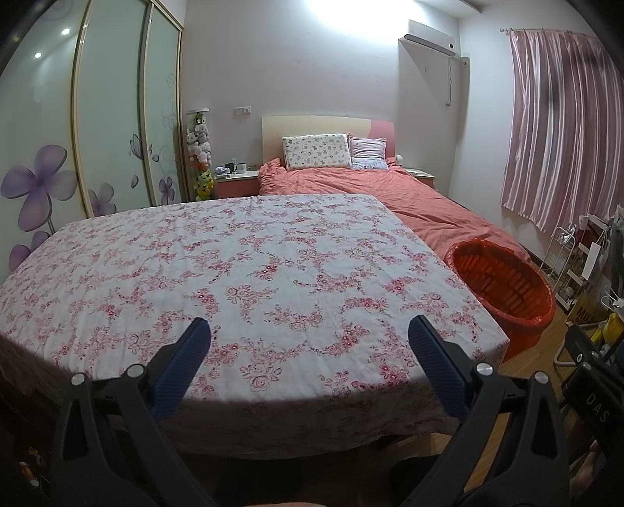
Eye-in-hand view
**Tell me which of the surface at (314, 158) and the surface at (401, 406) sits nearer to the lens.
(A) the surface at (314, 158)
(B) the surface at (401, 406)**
(B) the surface at (401, 406)

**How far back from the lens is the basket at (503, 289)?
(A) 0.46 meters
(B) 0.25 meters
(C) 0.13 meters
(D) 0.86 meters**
(A) 0.46 meters

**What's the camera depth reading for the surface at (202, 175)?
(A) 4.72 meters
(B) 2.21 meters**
(B) 2.21 meters

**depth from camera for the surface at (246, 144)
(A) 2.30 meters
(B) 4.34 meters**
(A) 2.30 meters

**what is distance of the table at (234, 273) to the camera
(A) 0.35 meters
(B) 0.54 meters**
(A) 0.35 meters

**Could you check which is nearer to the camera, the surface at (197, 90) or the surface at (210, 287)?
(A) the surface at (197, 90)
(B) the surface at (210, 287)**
(B) the surface at (210, 287)

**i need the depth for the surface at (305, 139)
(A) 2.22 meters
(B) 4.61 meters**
(A) 2.22 meters

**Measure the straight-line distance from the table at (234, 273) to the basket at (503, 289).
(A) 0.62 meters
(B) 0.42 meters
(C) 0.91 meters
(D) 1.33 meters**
(A) 0.62 meters

